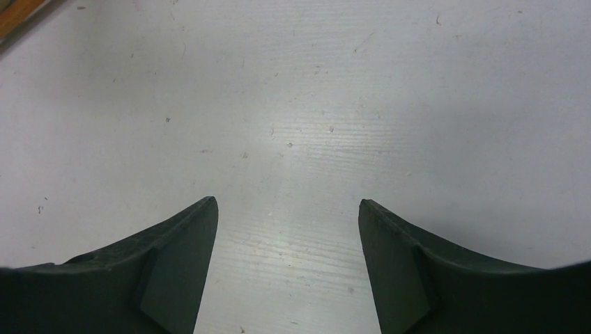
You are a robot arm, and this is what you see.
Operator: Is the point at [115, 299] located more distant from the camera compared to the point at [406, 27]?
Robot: no
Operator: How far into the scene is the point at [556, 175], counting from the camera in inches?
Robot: 8.1 inches
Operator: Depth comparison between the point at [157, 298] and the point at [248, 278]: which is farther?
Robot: the point at [248, 278]
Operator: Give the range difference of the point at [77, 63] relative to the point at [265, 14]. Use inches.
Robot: 2.6 inches
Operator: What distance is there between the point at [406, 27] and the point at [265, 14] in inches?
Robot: 4.9 inches
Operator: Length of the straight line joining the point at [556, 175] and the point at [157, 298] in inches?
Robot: 10.0 inches
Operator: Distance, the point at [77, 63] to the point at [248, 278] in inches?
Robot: 12.2 inches
